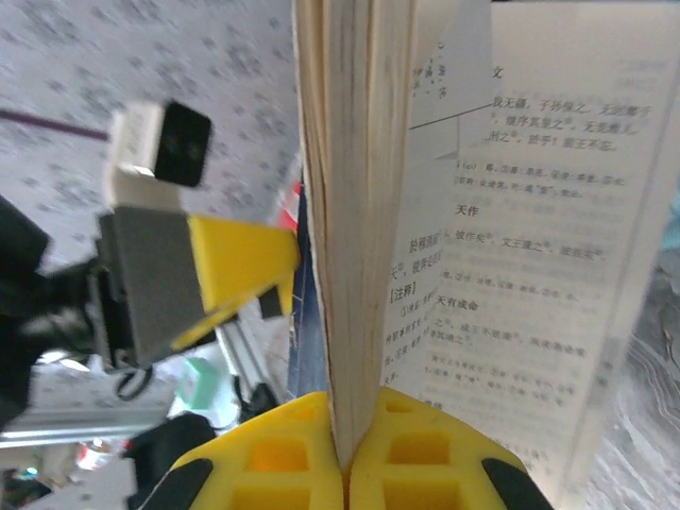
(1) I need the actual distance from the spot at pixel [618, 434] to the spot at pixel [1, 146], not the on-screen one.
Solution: Around 60.8 cm, point to point.
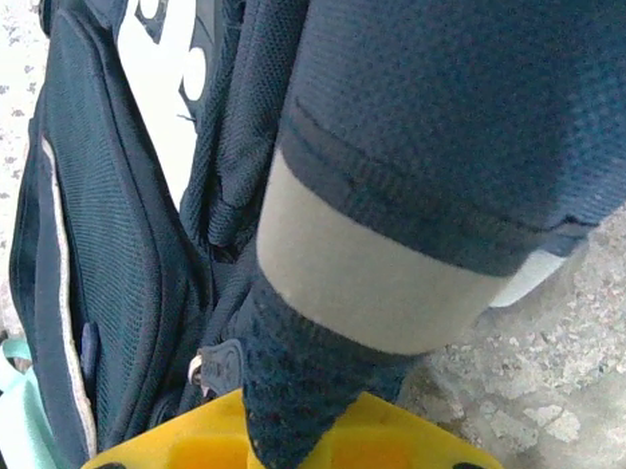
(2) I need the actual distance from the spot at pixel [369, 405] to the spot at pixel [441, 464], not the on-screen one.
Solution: Around 1.6 cm, point to point.
